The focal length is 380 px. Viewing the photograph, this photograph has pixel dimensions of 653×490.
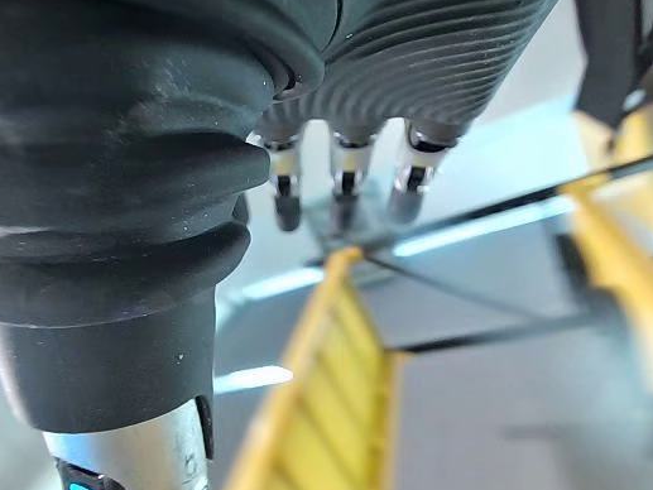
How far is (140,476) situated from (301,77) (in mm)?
82

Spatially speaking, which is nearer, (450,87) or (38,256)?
(38,256)

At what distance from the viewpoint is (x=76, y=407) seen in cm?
6.1

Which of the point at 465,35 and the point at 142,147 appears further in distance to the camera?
the point at 465,35

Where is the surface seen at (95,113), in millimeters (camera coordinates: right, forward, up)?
(-29, 46, 16)

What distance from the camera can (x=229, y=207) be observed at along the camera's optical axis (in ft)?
0.247

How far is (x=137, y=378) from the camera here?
0.211 feet

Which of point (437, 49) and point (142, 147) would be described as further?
point (437, 49)

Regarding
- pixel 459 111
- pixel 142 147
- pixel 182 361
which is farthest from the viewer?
pixel 459 111

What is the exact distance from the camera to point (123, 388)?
63 mm

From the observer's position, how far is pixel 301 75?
6.7 centimetres

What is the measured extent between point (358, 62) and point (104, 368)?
7.7 centimetres

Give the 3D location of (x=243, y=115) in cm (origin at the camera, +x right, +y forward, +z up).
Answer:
(-1.4, 6.6, 2.2)

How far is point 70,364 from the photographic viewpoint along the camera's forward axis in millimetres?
58

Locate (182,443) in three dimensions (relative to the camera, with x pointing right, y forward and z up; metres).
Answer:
(-0.029, 0.072, -0.040)

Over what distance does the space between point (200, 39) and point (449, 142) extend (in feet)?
0.328

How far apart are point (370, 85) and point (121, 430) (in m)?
0.089

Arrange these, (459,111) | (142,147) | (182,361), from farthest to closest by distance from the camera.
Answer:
(459,111)
(182,361)
(142,147)

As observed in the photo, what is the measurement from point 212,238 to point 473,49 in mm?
65

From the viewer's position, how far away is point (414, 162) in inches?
5.71

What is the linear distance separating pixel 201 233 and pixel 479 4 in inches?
2.51

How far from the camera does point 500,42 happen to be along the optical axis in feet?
0.275

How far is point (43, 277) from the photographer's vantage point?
0.052 meters
